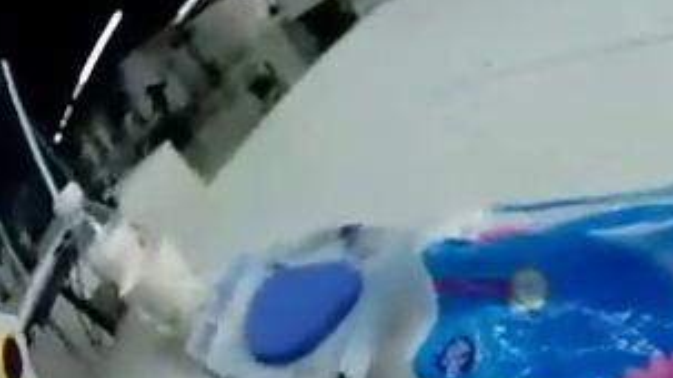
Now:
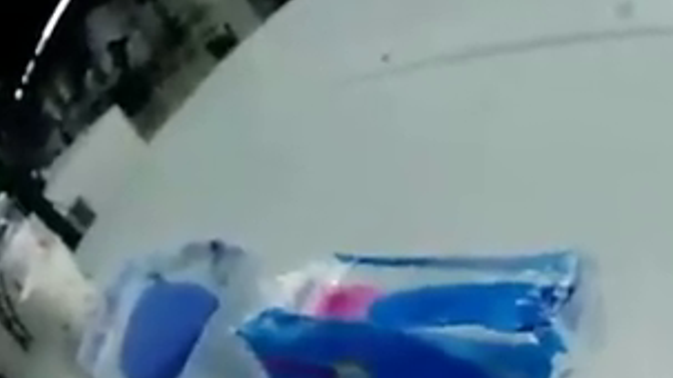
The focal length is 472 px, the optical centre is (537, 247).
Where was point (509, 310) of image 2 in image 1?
[657, 220]
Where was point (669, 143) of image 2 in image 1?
out of view
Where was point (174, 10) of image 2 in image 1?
[209, 53]
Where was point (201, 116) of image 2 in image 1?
[284, 135]
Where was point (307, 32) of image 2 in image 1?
[381, 55]
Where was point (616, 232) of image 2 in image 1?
out of view
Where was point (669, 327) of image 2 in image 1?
out of view
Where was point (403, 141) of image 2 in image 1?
[517, 129]
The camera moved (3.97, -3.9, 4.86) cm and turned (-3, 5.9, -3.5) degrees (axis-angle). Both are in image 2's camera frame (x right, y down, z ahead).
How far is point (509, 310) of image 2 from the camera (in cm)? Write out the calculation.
Match in image 1: (657, 220)
Lens distortion: small
With the camera's turn undone = (657, 220) rotated by (3, -5.9, 3.5) degrees = (609, 202)
Parallax in y = 202 - 310 = -108 px
Pixels from centre = 202 - 247 = -45 px
Depth = (focal length * move down - pixels from centre * move ahead) / parallax = (472 * (-3.9) - (-45) * 4.86) / (-108) = (-1840.8 - (-218.7)) / (-108) = -1622.1 / (-108) = 15.0 cm
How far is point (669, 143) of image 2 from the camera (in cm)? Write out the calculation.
Match in image 1: out of view, so can't triangulate
Depth by eye ≈ 21.1 cm
